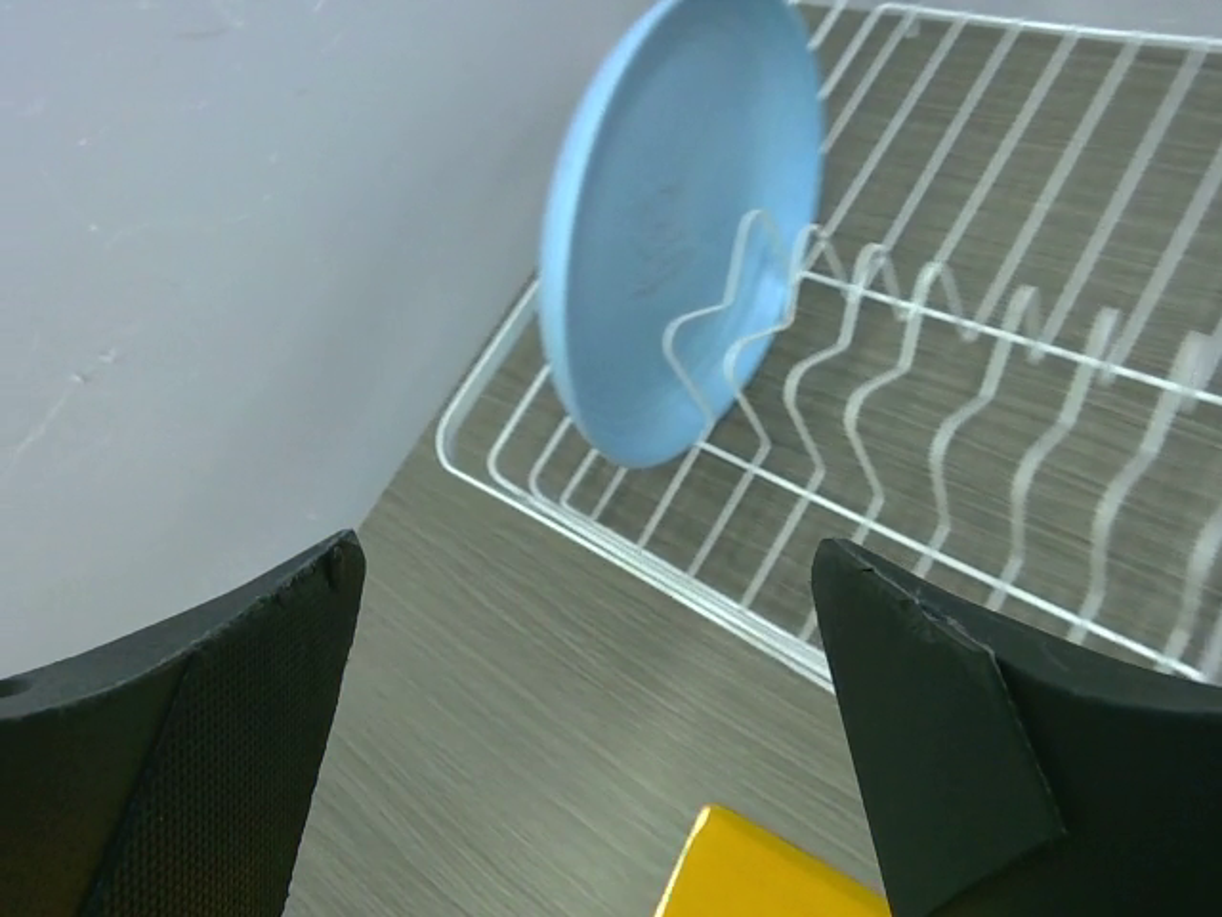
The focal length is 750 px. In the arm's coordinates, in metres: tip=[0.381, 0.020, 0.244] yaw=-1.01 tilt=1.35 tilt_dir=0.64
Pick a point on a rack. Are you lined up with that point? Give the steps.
Rack: at (936, 383)
Where the gripper would land if it went straight down: (758, 707)
Offset right in the picture ≈ 0.102 m
Offset up in the picture ≈ 0.147 m
Picture right, in the arm's axes = (cos(yaw), sin(yaw)) = (cos(-1.01), sin(-1.01)) = (0.532, -0.847)
Picture up, in the arm's axes = (-sin(yaw), cos(yaw)) = (0.847, 0.532)
Move = offset right × picture right + offset up × picture up = 0.102 × (0.532, -0.847) + 0.147 × (0.847, 0.532) = (0.179, -0.008) m
Goal = tip + move = (0.381, 0.020) + (0.179, -0.008) = (0.560, 0.012) m
Distance to move = √(0.179² + (-0.008)²) = 0.179 m
Lined up (within 0.02 m)? 0.179 ≥ 0.02, so no
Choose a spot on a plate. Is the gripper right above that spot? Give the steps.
Plate: at (678, 230)
Where the gripper would land if it went straight down: (758, 707)
Offset right in the picture ≈ -0.003 m
Offset up in the picture ≈ 0.187 m
Picture right, in the arm's axes = (cos(yaw), sin(yaw)) = (cos(-1.01), sin(-1.01)) = (0.532, -0.847)
Picture up, in the arm's axes = (-sin(yaw), cos(yaw)) = (0.847, 0.532)
Move = offset right × picture right + offset up × picture up = -0.003 × (0.532, -0.847) + 0.187 × (0.847, 0.532) = (0.157, 0.102) m
Goal = tip + move = (0.381, 0.020) + (0.157, 0.102) = (0.538, 0.122) m
Distance to move = √(0.157² + 0.102²) = 0.187 m
Lined up (within 0.02 m)? 0.187 ≥ 0.02, so no
